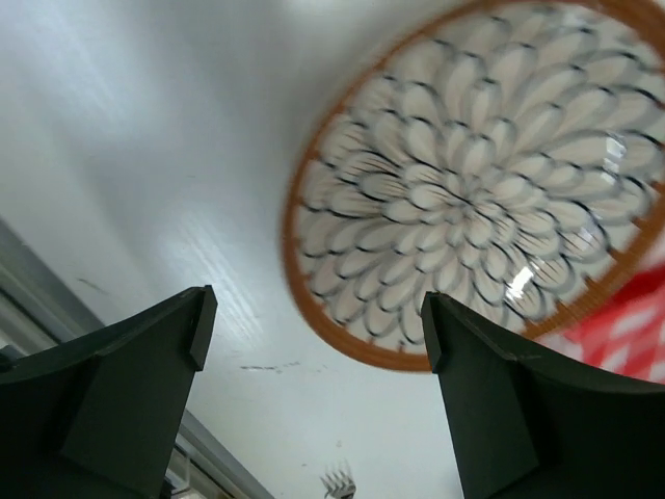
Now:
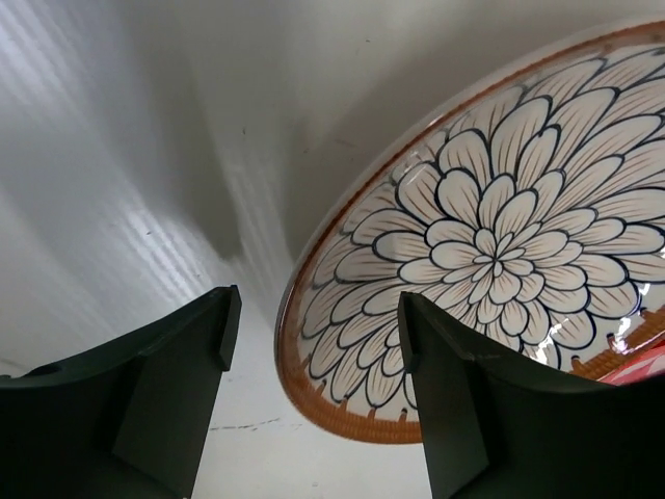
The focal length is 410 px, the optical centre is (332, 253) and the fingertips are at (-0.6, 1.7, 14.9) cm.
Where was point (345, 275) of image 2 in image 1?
[337, 209]
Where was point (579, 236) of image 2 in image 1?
[539, 181]
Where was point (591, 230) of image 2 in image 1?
[549, 175]
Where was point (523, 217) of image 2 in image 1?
[484, 163]
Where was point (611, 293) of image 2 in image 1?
[582, 237]
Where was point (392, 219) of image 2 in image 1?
[369, 161]
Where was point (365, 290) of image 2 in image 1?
[357, 226]
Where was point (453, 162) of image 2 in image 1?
[407, 109]
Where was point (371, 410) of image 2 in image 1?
[371, 337]
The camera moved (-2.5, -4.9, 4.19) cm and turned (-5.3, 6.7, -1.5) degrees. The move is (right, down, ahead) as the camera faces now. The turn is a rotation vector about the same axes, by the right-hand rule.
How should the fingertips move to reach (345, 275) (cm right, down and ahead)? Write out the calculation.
Match in image 1: (337, 209)
Lens distortion: small
With the camera's turn undone = (337, 209) rotated by (5.3, -6.7, 1.5) degrees = (290, 169)
Disparity in y = 169 - 275 = -106 px
Pixels from centre = 169 - 253 = -84 px
Depth = (focal length * move down - pixels from centre * move ahead) / disparity = (410 * (-4.9) - (-84) * 4.19) / (-106) = (-2009 - (-351.96)) / (-106) = -1657.04 / (-106) = 15.6 cm
Right of the camera = (x - centre x) * depth / focal length = (345 - 332) * 15.6 / 410 = 0.5 cm
Down from the camera = (y - centre y) * depth / focal length = (275 - 253) * 15.6 / 410 = 0.8 cm
From the fingertips = (right, down, depth) - fingertips = (0.5, 0.8, 15.6) - (-0.6, 1.7, 14.9) = (1.1, -0.9, 0.7) cm
Between the fingers? maybe
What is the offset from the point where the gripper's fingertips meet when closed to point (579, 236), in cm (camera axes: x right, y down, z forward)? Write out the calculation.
Match in image 1: (539, 181)
Lens distortion: small
With the camera's turn undone = (539, 181) rotated by (5.3, -6.7, 1.5) degrees = (487, 151)
Disparity in x = 487 - 579 = -92 px
Pixels from centre = 487 - 332 = 155 px
Depth = (focal length * move right - pixels from centre * move ahead) / disparity = (410 * (-2.5) - 155 * 4.19) / (-92) = (-1025 - 649.45) / (-92) = -1674.45 / (-92) = 18.2 cm
Right of the camera = (x - centre x) * depth / focal length = (579 - 332) * 18.2 / 410 = 11.0 cm
Down from the camera = (y - centre y) * depth / focal length = (236 - 253) * 18.2 / 410 = -0.8 cm
From the fingertips = (right, down, depth) - fingertips = (11.0, -0.8, 18.2) - (-0.6, 1.7, 14.9) = (11.6, -2.5, 3.3) cm
Between the fingers? no
